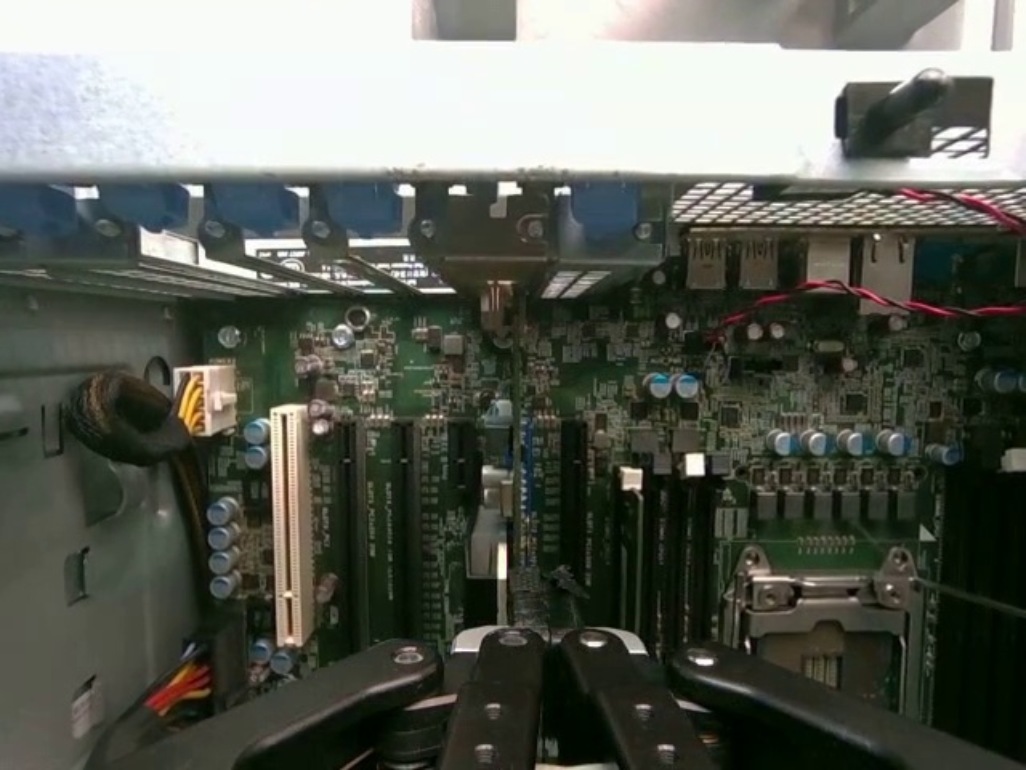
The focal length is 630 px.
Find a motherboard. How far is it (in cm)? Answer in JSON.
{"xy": [675, 461], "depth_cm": 22.8}
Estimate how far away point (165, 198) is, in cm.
10.9
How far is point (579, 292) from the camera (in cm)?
20.2
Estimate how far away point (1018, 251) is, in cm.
20.3
